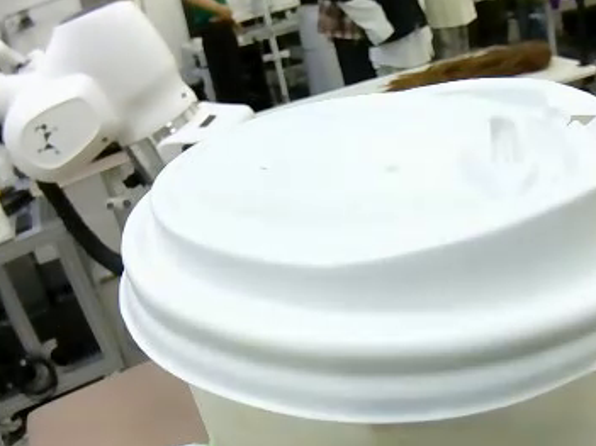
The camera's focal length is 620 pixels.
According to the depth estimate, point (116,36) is 1.7 ft from the camera.
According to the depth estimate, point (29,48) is 18.4 ft from the camera.
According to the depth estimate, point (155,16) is 19.7 ft from the camera.
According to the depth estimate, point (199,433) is 2.7 ft from the camera.
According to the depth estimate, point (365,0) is 9.6 ft from the camera.
